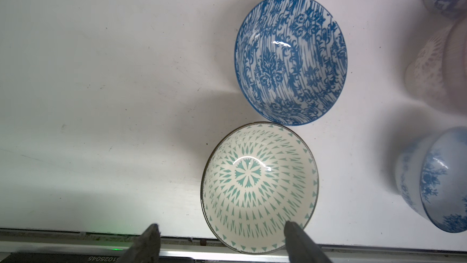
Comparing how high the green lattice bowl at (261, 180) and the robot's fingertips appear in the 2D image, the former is higher.
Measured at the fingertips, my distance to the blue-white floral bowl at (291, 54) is 0.198 m.
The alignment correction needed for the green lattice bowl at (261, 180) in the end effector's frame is 0.045 m to the right and 0.066 m down.
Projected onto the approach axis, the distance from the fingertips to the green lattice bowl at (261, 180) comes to 0.112 m.
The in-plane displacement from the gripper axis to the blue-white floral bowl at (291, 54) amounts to 0.080 m to the right and 0.065 m up.
